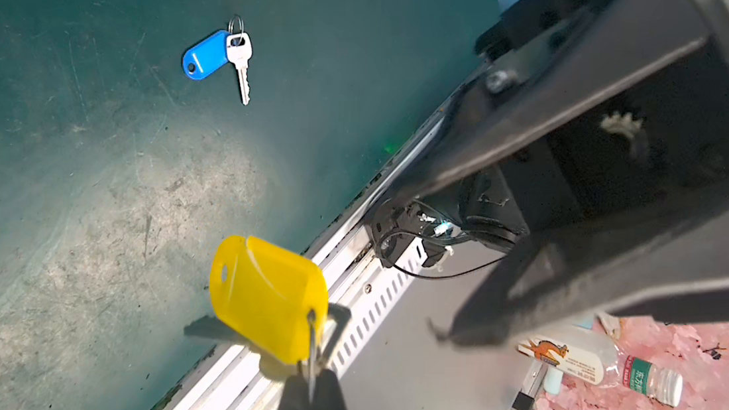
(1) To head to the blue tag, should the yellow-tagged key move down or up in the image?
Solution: up
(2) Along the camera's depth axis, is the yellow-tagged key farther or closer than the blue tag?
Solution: closer
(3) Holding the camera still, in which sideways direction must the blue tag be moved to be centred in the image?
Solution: right
